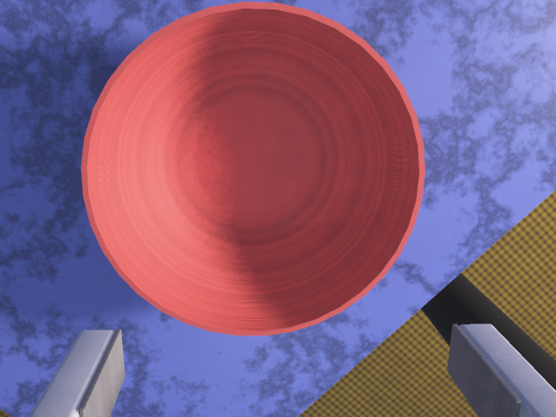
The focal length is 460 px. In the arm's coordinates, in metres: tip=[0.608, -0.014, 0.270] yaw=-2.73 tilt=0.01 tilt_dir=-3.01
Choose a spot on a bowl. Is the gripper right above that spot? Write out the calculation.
Bowl: at (253, 168)
Going straight down, the gripper lands at: (254, 168)
Gap right in the picture ≈ -0.001 m
Gap up in the picture ≈ -0.001 m
Picture right, in the arm's axes = (cos(yaw), sin(yaw)) = (cos(-2.73), sin(-2.73)) = (-0.916, -0.400)
Picture up, in the arm's axes = (-sin(yaw), cos(yaw)) = (0.400, -0.916)
Move = gap right * picture right + gap up * picture up = -0.001 * (-0.916, -0.400) + (-0.001) * (0.400, -0.916) = (0.001, 0.001) m
Target = tip + move = (0.608, -0.014) + (0.001, 0.001) = (0.609, -0.013) m
Length of the move = sqrt(0.001^2 + 0.001^2) = 0.001 m
Lined up (within 0.02 m)? 0.001 < 0.02, so yes
